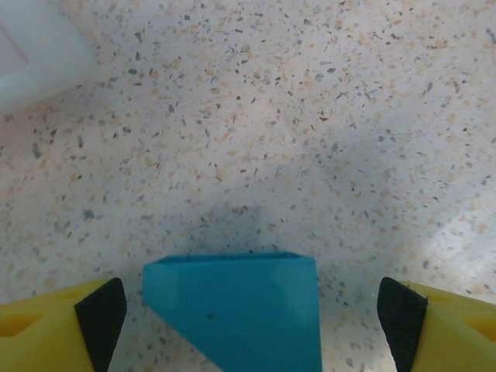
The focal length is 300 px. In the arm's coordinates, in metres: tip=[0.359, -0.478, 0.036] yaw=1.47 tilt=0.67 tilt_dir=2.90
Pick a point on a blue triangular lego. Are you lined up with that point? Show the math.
Blue triangular lego: at (232, 306)
Spot straight below the gripper: (252, 296)
Error right in the picture ≈ -0.006 m
Error up in the picture ≈ -0.001 m
Picture right, in the arm's axes = (cos(yaw), sin(yaw)) = (cos(1.47), sin(1.47)) = (0.101, 0.995)
Picture up, in the arm's axes = (-sin(yaw), cos(yaw)) = (-0.995, 0.101)
Move = error right × picture right + error up × picture up = -0.006 × (0.101, 0.995) + (-0.001) × (-0.995, 0.101) = (0.000, -0.006) m
Goal = tip + move = (0.359, -0.478) + (0.000, -0.006) = (0.359, -0.484) m
Distance to move = √(0.000² + (-0.006)²) = 0.006 m
Lined up (within 0.02 m)? 0.006 < 0.02, so yes
